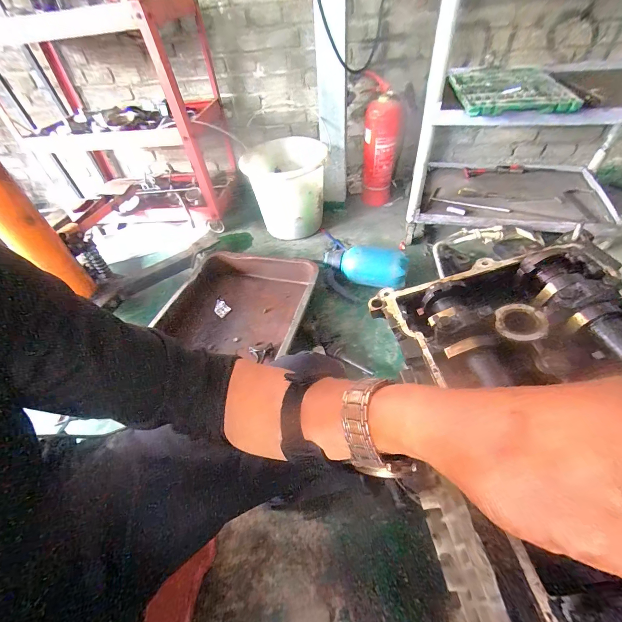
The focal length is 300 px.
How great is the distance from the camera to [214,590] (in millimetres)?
551

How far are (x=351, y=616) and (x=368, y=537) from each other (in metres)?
0.12

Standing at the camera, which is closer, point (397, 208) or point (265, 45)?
point (265, 45)

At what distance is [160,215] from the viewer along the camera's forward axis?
4.154 ft

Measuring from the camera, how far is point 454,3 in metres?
0.72

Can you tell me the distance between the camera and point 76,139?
107.2 cm

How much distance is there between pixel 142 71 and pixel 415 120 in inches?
41.55

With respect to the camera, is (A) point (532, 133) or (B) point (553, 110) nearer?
(B) point (553, 110)

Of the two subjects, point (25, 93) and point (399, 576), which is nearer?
point (399, 576)

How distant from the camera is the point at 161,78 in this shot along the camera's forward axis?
3.045ft

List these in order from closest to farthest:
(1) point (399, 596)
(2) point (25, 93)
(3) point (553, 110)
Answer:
(1) point (399, 596) < (3) point (553, 110) < (2) point (25, 93)

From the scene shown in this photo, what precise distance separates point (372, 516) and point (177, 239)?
51.38 inches

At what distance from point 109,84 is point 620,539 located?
5.770ft

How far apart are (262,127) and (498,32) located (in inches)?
37.31

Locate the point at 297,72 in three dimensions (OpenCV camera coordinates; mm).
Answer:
(-52, -934, 1172)

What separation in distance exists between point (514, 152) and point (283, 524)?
165.9cm

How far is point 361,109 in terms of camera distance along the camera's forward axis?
127.4 centimetres

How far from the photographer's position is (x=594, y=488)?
0.11 metres

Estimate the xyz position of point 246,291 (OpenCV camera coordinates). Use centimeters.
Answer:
(-23.2, -7.2, 108.1)

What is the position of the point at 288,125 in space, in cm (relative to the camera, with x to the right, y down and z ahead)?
(-10.2, -84.4, 136.2)

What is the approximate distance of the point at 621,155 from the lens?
3.960ft

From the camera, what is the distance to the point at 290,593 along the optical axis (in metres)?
0.54

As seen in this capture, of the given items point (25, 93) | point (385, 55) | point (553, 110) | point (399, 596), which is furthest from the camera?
point (25, 93)
